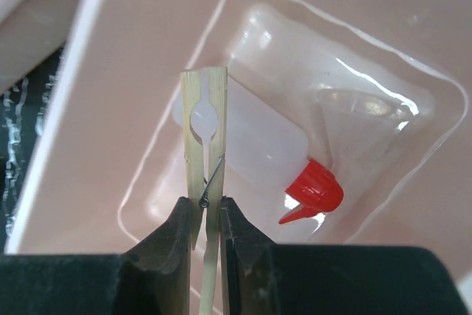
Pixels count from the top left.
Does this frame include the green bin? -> No
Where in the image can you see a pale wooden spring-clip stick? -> column 203, row 134
